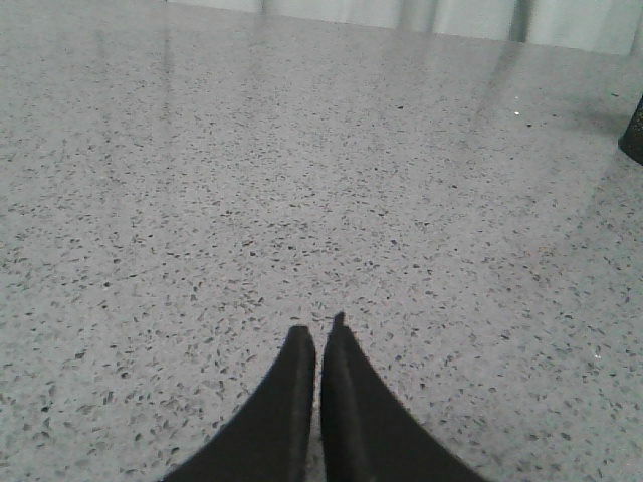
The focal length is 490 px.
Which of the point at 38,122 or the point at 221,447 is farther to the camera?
the point at 38,122

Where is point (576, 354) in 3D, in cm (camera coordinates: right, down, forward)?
(9.6, 5.1, 19.0)

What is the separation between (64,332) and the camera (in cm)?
17.1

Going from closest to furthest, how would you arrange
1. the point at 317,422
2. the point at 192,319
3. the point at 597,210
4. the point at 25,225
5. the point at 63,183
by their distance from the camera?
1. the point at 317,422
2. the point at 192,319
3. the point at 25,225
4. the point at 63,183
5. the point at 597,210

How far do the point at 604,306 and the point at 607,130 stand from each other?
230 millimetres

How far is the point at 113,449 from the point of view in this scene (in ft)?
0.461

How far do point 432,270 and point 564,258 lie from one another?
0.231ft

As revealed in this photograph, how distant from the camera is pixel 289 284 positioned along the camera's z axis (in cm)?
20.3

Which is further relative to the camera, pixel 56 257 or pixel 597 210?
pixel 597 210

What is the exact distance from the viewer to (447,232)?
24.7cm

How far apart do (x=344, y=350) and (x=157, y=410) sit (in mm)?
83

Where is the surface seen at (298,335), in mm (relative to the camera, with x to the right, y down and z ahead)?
(-5, 24, 105)

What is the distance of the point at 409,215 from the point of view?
0.256 meters

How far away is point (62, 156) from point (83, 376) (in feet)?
0.488

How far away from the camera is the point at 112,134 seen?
29.0cm

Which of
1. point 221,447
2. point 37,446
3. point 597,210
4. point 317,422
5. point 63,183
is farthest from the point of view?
point 597,210

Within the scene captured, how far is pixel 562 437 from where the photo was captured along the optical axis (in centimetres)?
16.0

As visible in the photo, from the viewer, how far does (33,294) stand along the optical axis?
0.183m

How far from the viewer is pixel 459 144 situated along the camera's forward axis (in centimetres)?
33.7

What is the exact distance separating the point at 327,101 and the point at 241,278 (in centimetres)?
20.6

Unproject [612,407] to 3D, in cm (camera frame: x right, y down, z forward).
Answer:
(10.0, 6.4, 17.2)

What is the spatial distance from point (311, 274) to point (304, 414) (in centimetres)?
13.2

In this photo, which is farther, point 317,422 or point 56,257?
point 56,257
